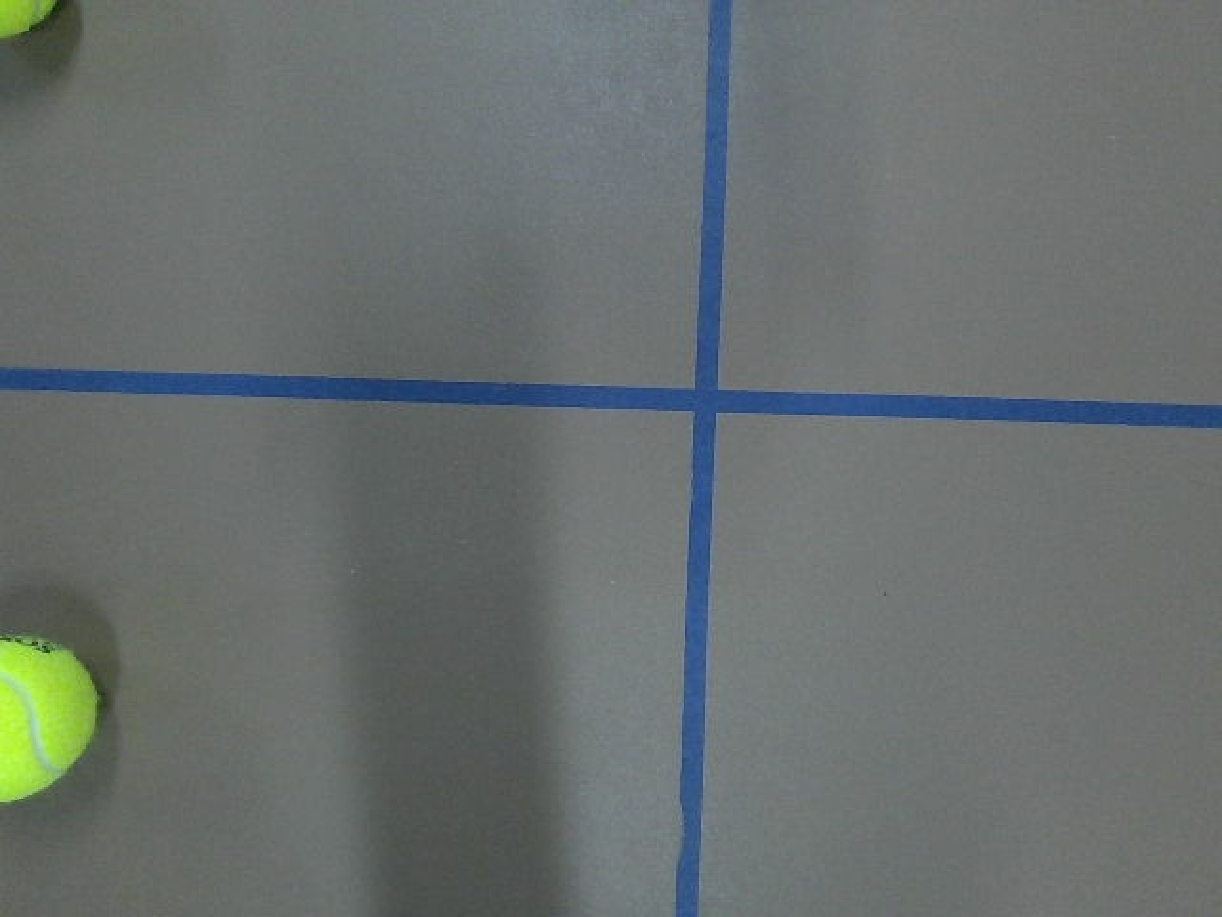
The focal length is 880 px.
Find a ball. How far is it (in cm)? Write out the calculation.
Pixel: (48, 696)
Edges: (49, 642), (49, 786)
Size in the image = 786 - 642 = 144 px
True size ≈ 5.8 cm
Distance = focal length * true size / size in the image = 880 * 5.8 / 144 = 35.4 cm
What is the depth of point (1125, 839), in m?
0.396
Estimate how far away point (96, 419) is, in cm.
40.7
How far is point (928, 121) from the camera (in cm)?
39.8
